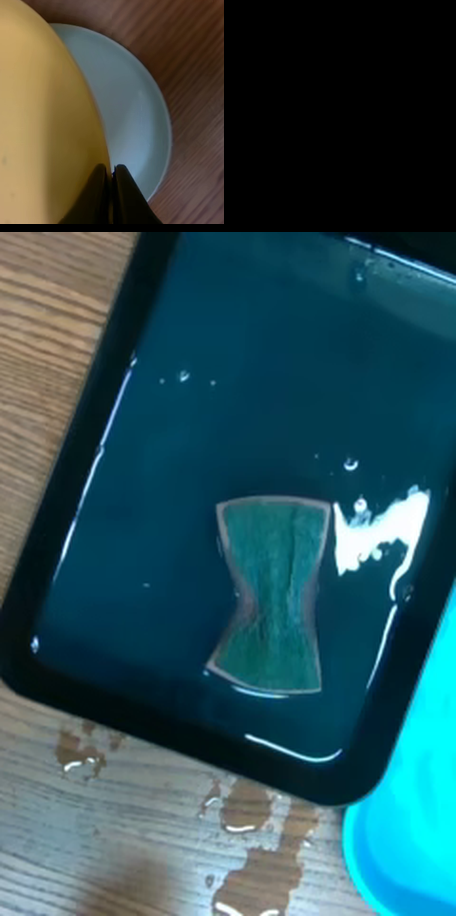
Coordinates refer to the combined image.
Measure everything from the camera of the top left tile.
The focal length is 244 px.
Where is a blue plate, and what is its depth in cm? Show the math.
Location: (129, 111)
Opposite edges: (94, 32), (159, 185)
Size in the image = √((159 - 94)² + (185 - 32)²) = 166 px
True size ≈ 14.3 cm
Depth = focal length · true size / size in the image = 244 · 14.3 / 166 = 21.0 cm
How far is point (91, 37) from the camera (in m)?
0.20
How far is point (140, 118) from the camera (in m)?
0.21
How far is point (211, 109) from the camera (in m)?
0.21
